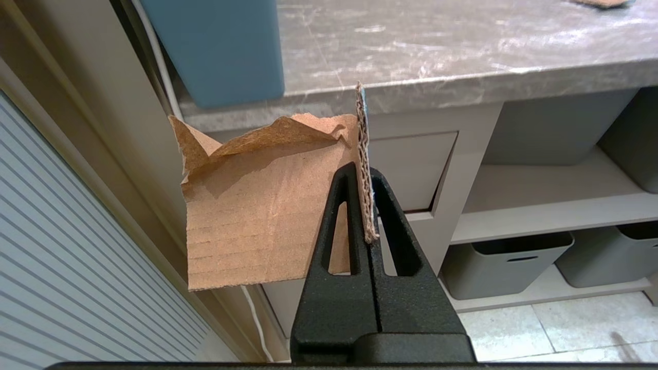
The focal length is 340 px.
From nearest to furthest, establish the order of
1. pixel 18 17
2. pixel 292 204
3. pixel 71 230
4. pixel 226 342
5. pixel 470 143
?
pixel 292 204 → pixel 18 17 → pixel 71 230 → pixel 470 143 → pixel 226 342

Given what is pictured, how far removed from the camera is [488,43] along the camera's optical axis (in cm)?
40.4

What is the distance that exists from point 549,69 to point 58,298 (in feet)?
1.779

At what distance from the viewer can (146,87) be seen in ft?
1.010

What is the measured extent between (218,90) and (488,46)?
0.317 m

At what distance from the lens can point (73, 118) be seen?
0.297 m

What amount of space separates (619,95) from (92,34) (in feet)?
2.832

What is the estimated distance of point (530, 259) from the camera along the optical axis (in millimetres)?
837

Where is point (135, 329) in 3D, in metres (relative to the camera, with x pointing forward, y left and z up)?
(0.412, 0.242, -0.175)

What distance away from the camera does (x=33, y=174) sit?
278 millimetres

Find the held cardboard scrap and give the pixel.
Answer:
[257,205]

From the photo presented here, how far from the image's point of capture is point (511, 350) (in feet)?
3.173

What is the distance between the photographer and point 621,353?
94.1 centimetres

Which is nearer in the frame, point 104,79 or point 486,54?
point 104,79

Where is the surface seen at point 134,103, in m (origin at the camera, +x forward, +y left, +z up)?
(0.318, 0.187, 0.082)

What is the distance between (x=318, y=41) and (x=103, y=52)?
243 millimetres

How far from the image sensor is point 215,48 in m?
0.291

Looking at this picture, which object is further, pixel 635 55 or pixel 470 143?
pixel 470 143
